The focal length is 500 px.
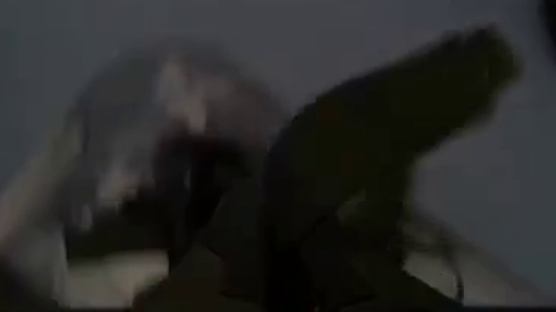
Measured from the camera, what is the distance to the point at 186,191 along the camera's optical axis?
0.259m

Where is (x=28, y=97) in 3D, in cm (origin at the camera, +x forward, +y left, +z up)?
(24.8, 13.2, 3.0)

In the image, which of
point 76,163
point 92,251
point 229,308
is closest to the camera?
point 229,308

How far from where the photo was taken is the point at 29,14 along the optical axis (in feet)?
0.793

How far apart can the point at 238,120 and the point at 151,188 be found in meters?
0.058

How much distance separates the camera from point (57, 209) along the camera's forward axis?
0.257 metres

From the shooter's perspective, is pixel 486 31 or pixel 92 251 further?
pixel 486 31

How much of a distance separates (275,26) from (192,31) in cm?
4.3

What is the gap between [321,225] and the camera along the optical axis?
0.270 ft

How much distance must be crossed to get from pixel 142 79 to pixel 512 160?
19.7 centimetres

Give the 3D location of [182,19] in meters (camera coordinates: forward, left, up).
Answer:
(0.249, 0.050, 0.071)

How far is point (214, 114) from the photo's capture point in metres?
0.257

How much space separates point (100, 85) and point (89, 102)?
11mm

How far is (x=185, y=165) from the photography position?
0.258 meters

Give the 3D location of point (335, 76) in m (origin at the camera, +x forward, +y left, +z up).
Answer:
(0.260, -0.029, 0.042)

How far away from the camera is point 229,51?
25.3cm

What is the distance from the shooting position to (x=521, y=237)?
0.914 ft

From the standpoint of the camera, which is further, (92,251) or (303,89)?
(303,89)

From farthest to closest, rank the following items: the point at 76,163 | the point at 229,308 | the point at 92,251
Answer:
the point at 76,163 → the point at 92,251 → the point at 229,308

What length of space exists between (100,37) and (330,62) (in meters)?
0.120

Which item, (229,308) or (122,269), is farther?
(122,269)

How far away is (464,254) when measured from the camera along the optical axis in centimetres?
27.7

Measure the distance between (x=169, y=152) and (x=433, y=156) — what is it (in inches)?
5.41
